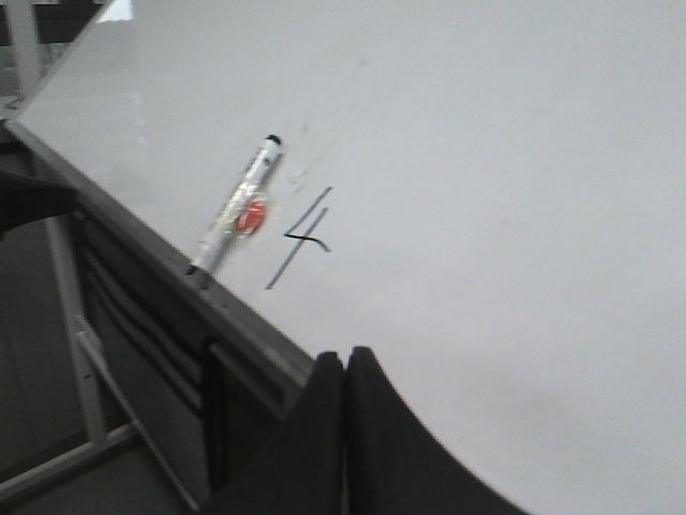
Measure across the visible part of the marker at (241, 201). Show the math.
True span ≈ 12.3 cm
Edges: (199, 269), (280, 140)
Span in pixels = √((280 − 199)² + (269 − 140)²) = 152 px
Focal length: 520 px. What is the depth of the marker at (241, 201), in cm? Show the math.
Distance from the camera = focal length × true span / span in pixels = 520 × 12.3 / 152 = 42.1 cm
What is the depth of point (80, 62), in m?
0.791
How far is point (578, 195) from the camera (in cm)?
28.9
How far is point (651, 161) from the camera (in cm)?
27.7
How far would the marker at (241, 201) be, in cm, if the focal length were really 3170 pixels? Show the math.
Distance from the camera = focal length × true span / span in pixels = 3170 × 12.3 / 152 = 256.5 cm
